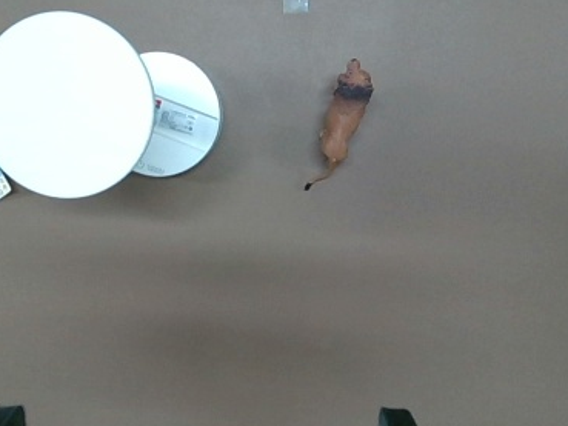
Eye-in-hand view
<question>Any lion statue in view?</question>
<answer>yes</answer>
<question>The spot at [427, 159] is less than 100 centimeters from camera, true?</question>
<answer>yes</answer>
